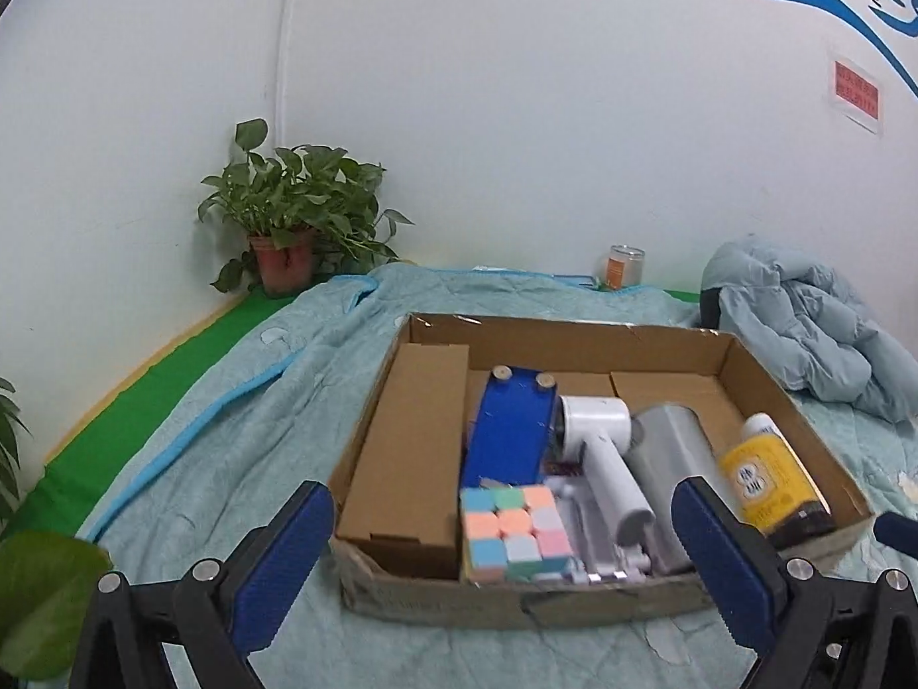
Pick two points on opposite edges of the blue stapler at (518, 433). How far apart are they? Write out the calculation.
Physical size ≈ 6.2 cm
Edges: (474, 423), (550, 440)
Size in the image = √((550 − 474)² + (440 − 423)²) = 78 px
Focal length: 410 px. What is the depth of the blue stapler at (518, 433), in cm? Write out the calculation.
Depth = focal length × physical size / size in the image = 410 × 6.2 / 78 = 32.6 cm
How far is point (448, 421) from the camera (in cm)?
34.0
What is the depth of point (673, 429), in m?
0.310
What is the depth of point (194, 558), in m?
0.240
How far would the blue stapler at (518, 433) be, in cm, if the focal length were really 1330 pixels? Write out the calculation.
Depth = focal length × physical size / size in the image = 1330 × 6.2 / 78 = 105.7 cm
